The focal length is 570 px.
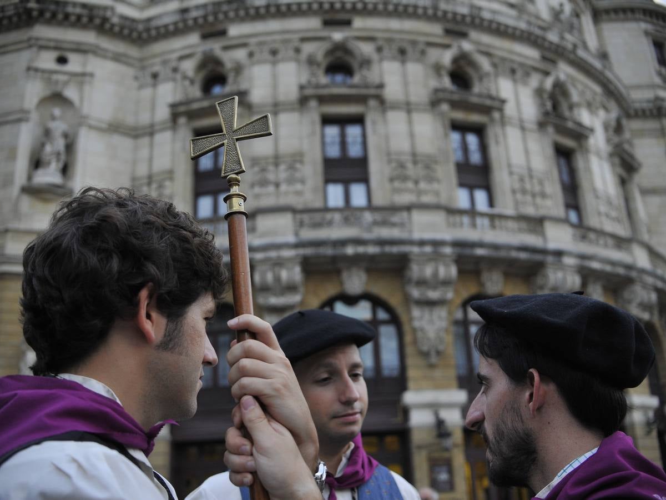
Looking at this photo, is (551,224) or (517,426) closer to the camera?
(517,426)

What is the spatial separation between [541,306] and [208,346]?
1342mm

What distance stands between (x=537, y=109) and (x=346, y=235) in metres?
8.89

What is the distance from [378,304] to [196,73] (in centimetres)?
975

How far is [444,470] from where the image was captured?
1418 cm

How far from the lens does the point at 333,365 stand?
3723mm

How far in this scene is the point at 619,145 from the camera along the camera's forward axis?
21971 millimetres

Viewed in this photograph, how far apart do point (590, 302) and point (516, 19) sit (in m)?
19.8

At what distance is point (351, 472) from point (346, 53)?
16.8 m

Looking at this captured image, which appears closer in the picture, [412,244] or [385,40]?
[412,244]

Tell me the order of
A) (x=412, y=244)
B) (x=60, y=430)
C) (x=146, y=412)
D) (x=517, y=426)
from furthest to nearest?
(x=412, y=244), (x=517, y=426), (x=146, y=412), (x=60, y=430)

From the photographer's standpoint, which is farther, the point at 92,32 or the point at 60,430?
the point at 92,32

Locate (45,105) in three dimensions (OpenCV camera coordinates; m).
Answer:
(-9.20, -4.63, 17.96)

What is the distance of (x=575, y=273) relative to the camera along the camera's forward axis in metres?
16.5

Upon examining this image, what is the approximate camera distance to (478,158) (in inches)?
727

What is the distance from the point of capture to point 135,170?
17.9 m

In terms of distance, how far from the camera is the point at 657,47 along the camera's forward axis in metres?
28.9

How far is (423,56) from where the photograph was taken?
60.8ft

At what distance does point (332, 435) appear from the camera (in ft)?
11.5

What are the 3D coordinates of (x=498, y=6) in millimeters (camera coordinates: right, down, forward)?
(5784, -8531, 19978)

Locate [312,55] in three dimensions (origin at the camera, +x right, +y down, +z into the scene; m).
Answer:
(-0.66, -6.17, 18.01)

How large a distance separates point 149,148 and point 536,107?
13017mm

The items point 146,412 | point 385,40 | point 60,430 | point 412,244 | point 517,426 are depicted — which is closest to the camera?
point 60,430
